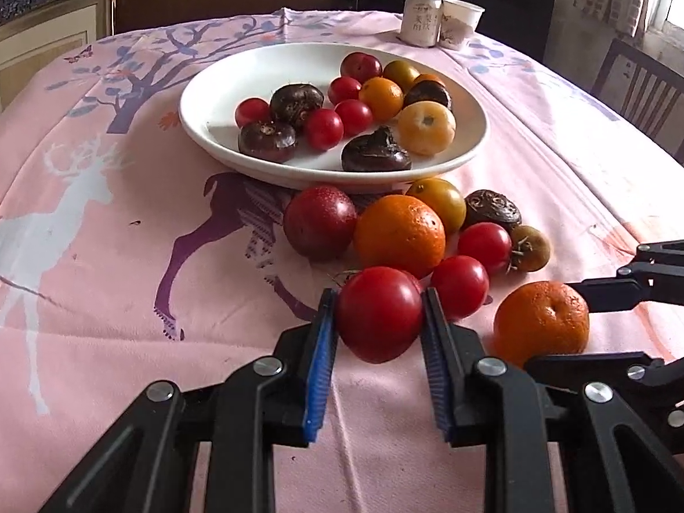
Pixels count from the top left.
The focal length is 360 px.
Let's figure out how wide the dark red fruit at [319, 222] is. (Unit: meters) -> I'd say 0.037 m.
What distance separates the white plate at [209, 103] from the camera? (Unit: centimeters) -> Its depth is about 27.0 cm.
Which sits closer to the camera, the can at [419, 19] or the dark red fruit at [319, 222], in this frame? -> The dark red fruit is nearer the lens.
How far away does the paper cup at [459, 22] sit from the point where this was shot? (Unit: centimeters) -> It's roughly 52.9 cm from the lens.
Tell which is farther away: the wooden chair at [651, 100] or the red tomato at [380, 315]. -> That would be the wooden chair.
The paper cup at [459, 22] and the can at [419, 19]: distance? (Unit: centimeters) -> That's roughly 6.9 cm.
